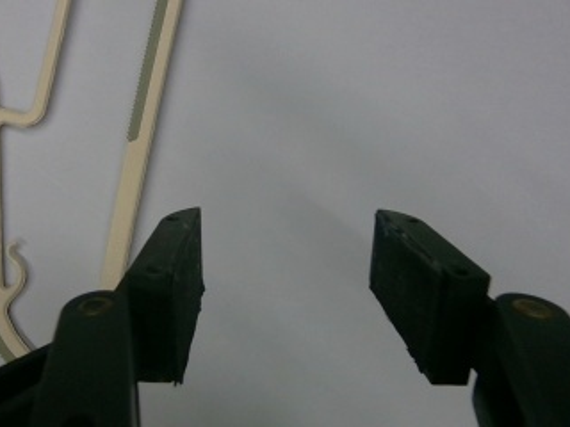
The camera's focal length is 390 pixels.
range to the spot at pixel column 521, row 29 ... 9 in
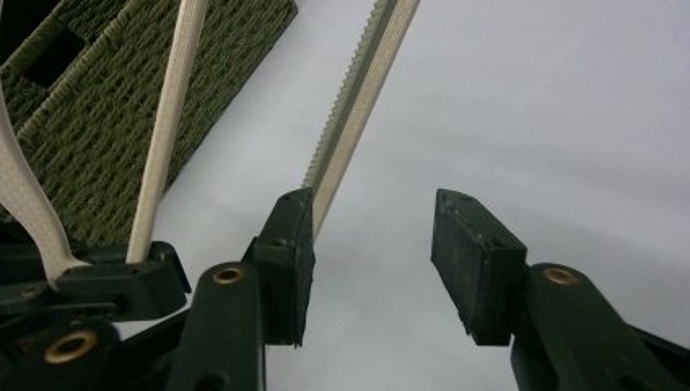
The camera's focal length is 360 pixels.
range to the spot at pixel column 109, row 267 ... 4 in
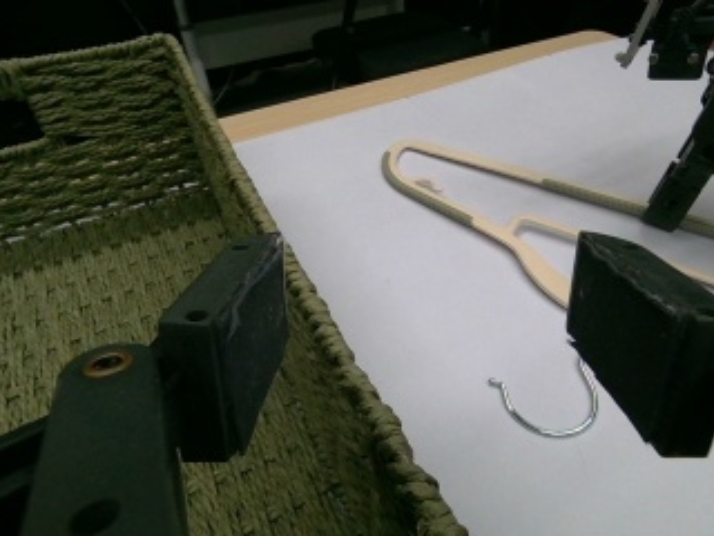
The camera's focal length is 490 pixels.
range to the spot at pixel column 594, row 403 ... 9 in
